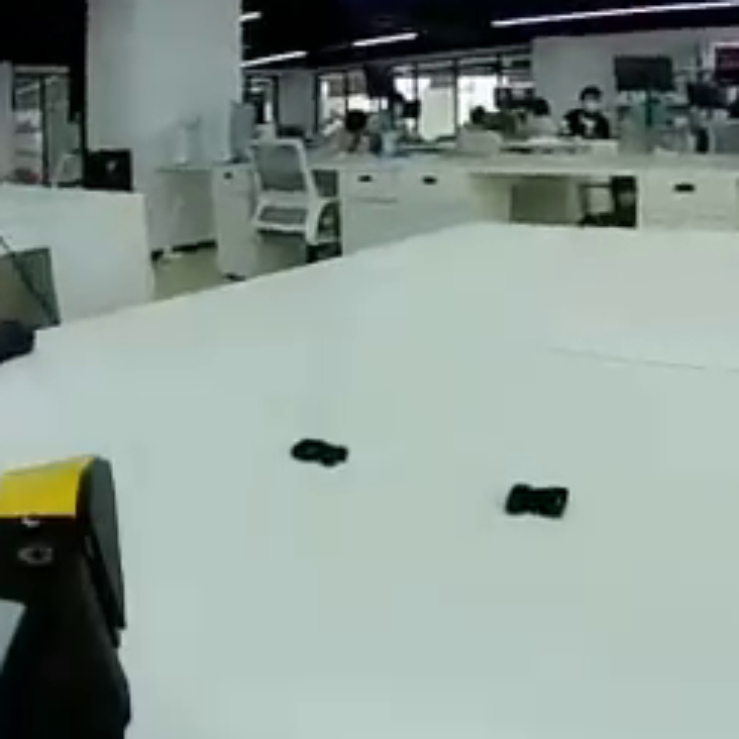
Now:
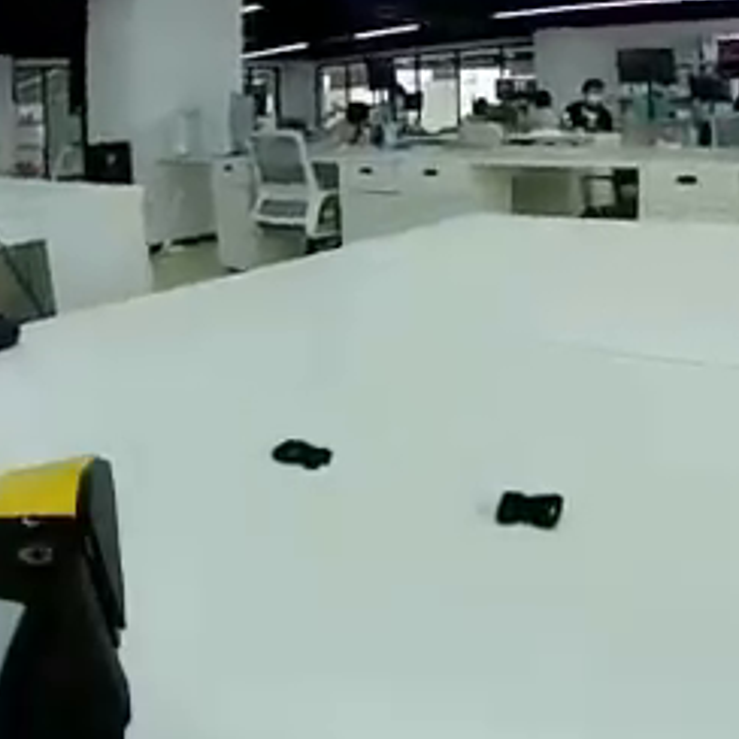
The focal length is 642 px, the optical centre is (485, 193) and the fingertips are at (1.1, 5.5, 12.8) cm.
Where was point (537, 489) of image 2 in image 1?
[544, 482]
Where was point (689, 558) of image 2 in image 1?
[688, 550]
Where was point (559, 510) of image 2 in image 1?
[565, 502]
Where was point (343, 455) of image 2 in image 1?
[355, 453]
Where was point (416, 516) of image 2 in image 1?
[424, 514]
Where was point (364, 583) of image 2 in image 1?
[380, 573]
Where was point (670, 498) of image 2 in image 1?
[670, 494]
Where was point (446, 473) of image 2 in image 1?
[453, 474]
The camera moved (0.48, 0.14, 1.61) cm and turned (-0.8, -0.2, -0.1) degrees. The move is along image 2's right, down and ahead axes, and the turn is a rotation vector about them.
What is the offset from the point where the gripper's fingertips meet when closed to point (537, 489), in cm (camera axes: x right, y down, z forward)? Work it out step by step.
Same point in image 1: (544, 482)
Lens distortion: too large to triangulate
Depth by eye ≈ 29.2 cm
Right of the camera ≈ 2.6 cm
Down from the camera ≈ 14.6 cm
Offset = (right, down, depth) - fingertips = (2.6, 14.6, 29.2) - (1.1, 5.5, 12.8) = (1.5, 9.1, 16.4) cm
Between the fingers? no
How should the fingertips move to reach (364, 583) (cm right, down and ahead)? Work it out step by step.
Same point in image 1: (380, 573)
Lens distortion: too large to triangulate
Depth by eye ≈ 22.0 cm
Right of the camera ≈ -4.9 cm
Down from the camera ≈ 15.7 cm
Offset = (right, down, depth) - fingertips = (-4.9, 15.7, 22.0) - (1.1, 5.5, 12.8) = (-6.0, 10.2, 9.2) cm
Between the fingers? no
